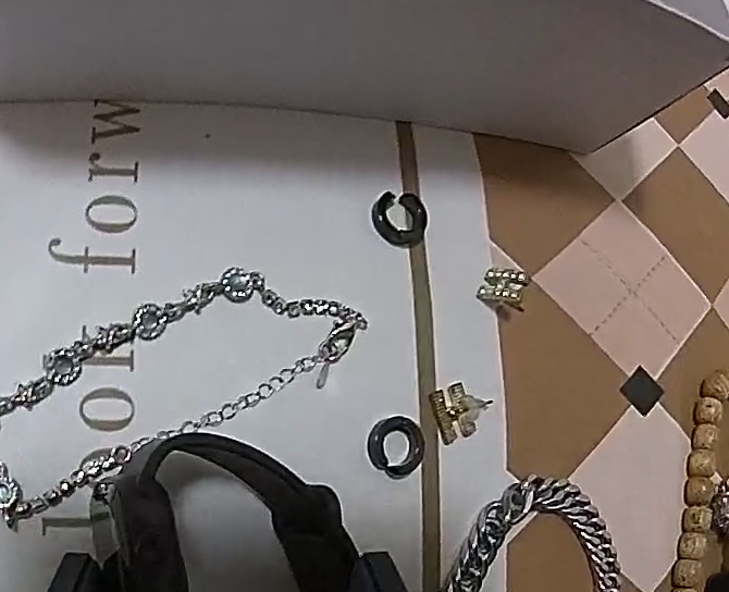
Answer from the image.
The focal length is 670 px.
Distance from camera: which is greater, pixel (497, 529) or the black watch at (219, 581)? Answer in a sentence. Pixel (497, 529) is further.
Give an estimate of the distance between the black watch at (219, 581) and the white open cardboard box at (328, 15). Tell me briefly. 0.120 meters or so.
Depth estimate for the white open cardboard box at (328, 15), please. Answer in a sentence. That's 0.130 meters.
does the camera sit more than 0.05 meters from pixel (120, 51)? Yes
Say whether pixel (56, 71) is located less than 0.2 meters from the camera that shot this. Yes
